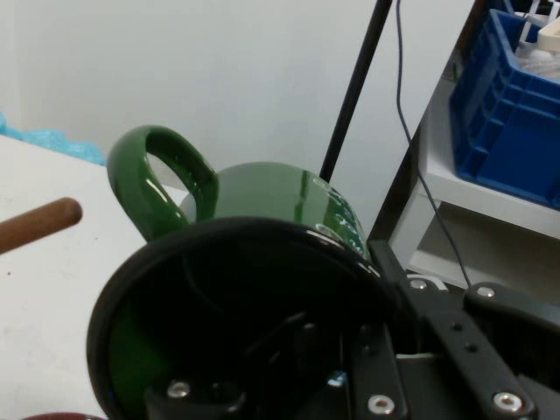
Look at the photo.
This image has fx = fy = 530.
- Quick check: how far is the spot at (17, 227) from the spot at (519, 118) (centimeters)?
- Looks like 94.7 cm.
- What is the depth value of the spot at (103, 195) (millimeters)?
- The camera is 618 mm from the spot at (103, 195).
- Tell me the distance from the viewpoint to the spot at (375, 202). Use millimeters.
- Roughly 1112 mm from the viewpoint.
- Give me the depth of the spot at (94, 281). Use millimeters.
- Around 517 mm.
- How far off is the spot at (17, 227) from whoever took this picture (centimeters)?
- Somewhere near 16.1 cm.
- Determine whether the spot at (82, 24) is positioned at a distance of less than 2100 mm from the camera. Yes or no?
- yes
